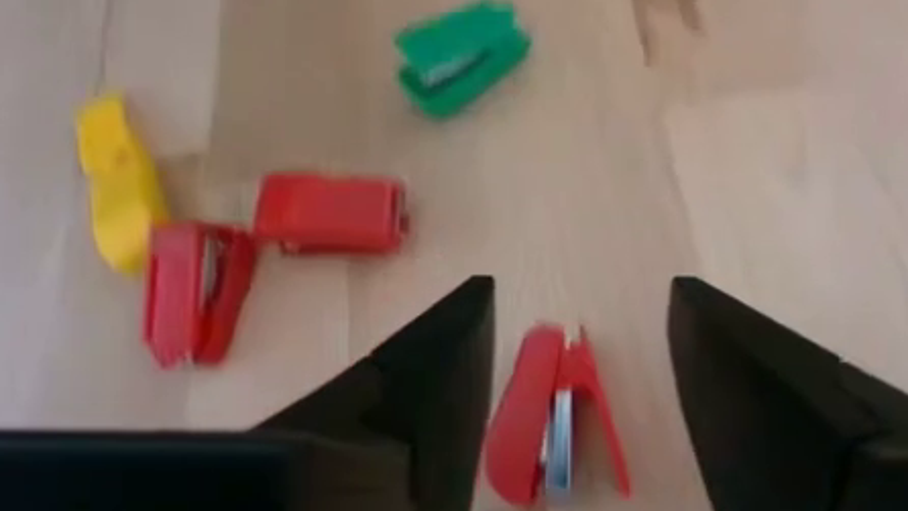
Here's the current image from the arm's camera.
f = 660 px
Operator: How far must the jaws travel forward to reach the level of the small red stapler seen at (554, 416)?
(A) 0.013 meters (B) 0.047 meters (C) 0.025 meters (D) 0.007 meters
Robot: (C) 0.025 meters
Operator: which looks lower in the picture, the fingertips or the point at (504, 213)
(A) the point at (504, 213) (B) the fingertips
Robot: (B) the fingertips
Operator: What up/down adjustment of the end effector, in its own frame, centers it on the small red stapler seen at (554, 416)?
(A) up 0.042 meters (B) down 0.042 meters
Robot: (B) down 0.042 meters
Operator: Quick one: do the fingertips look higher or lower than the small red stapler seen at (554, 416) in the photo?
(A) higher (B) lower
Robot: (A) higher
